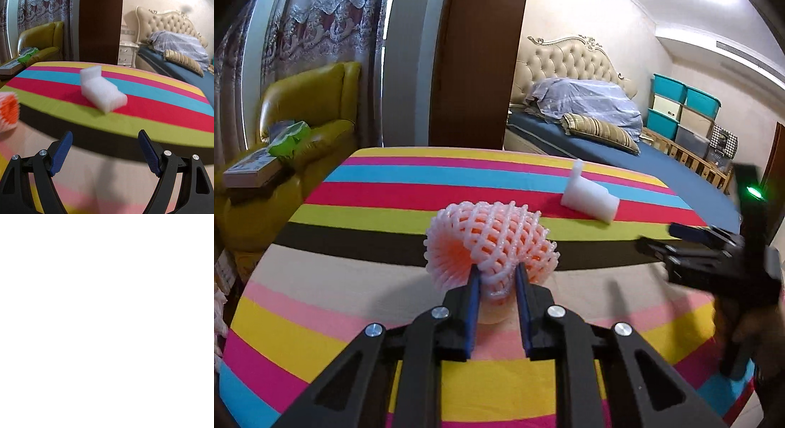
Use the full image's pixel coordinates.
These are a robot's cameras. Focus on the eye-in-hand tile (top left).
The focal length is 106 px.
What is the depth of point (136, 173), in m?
0.116
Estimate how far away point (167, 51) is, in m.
1.017
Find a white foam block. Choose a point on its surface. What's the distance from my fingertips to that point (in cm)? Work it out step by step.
Where the fingertips would meet: pixel (106, 134), depth ~ 12.9 cm
White foam block: pixel (102, 92), depth ~ 19.3 cm
Forward = object depth - fingertip depth = 19.3 - 12.9 = 6.4 cm
Right of the fingertips ~ -0.7 cm
Down from the fingertips ~ -6.0 cm
Distance = sqrt(forward**2 + right**2 + down**2) = sqrt(6.4**2 + (-0.7)**2 + (-6.0)**2) = 8.8 cm
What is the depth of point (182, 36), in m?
1.068
